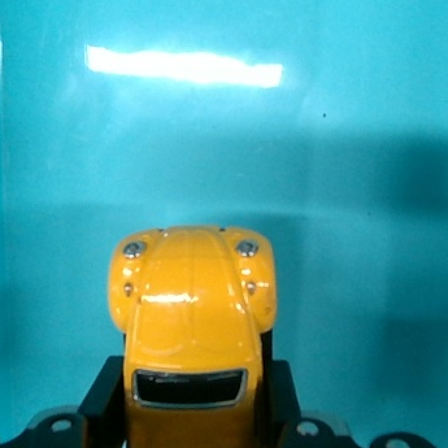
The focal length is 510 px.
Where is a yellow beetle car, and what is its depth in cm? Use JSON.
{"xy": [191, 287], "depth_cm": 13.1}
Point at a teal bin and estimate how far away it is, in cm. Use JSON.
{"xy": [387, 85], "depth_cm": 20.0}
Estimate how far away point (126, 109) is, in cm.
21.0
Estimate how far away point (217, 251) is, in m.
0.139
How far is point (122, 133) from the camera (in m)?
0.212
